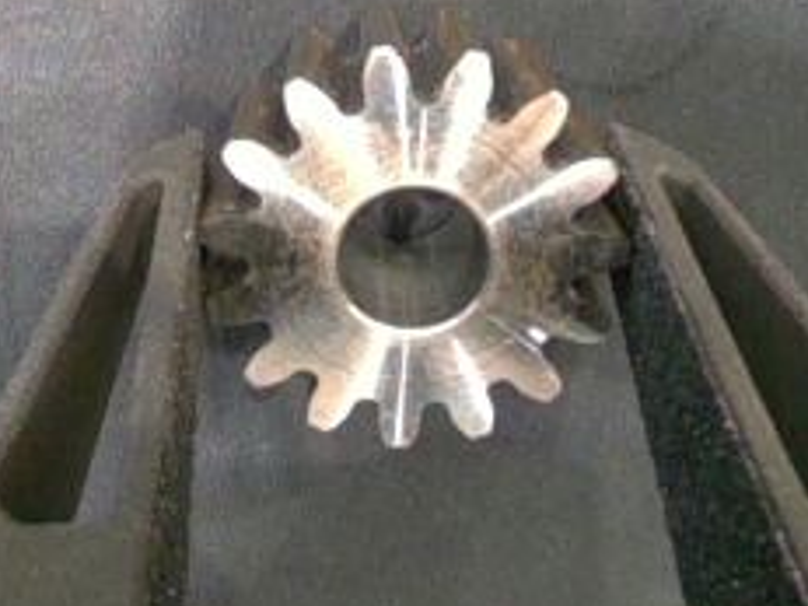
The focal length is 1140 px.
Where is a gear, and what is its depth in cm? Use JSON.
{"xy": [417, 239], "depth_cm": 12.0}
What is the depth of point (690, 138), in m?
0.128
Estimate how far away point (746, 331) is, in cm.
9.6
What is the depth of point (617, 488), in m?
0.146
